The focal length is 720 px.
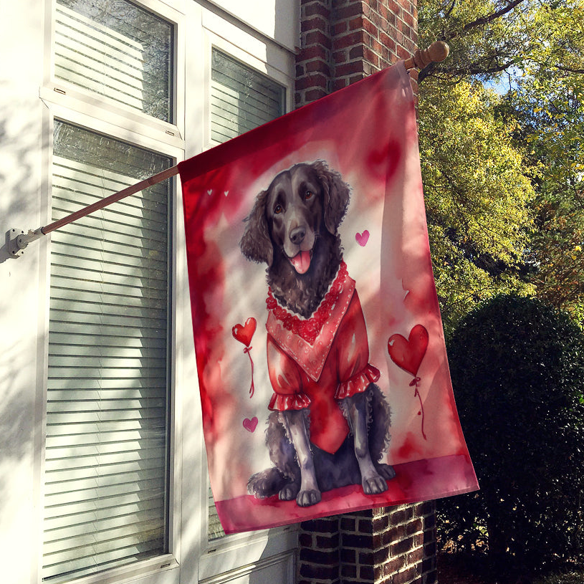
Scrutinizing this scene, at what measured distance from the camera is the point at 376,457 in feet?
7.94

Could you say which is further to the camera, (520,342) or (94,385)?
(520,342)

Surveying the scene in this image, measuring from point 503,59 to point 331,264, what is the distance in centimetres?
1196

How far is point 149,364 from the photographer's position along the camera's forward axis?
3.59 m

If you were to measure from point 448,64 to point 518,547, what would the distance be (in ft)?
28.7

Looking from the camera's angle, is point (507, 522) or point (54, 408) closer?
point (54, 408)

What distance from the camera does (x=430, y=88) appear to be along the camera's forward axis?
12060 millimetres

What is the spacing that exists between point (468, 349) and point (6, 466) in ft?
14.6

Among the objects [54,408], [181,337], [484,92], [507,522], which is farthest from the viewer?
[484,92]

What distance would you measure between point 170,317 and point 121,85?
1178 mm

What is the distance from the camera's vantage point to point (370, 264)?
8.00ft

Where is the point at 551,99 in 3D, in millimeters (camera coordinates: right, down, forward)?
(3632, -2687, 10039)

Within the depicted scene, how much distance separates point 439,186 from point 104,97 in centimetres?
920

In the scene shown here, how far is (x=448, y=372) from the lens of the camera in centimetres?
230

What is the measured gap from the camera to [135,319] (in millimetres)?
3538

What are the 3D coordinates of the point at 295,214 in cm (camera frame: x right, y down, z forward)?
(1, -27, 254)

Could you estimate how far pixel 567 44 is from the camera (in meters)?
11.9

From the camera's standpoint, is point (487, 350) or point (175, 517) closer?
point (175, 517)

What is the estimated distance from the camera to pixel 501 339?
6.22 meters

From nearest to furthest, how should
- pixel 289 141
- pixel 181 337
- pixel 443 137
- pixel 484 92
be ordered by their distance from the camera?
pixel 289 141, pixel 181 337, pixel 443 137, pixel 484 92

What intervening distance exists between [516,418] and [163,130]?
385 cm

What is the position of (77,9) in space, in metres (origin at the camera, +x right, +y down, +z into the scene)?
(-0.99, -1.30, 3.34)

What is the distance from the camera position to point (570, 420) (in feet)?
19.4
